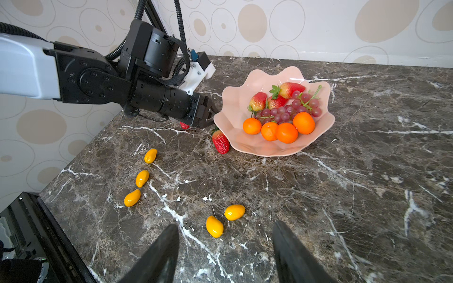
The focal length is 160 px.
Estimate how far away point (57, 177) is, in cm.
49.7
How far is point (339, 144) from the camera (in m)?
0.329
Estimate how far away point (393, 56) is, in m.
0.408
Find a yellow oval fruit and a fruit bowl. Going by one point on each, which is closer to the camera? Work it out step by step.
Yellow oval fruit: at (214, 226), depth ~ 28.4 cm
Fruit bowl: at (230, 118), depth ~ 39.6 cm
Depths: 28.4 < 39.6
Answer: yellow oval fruit
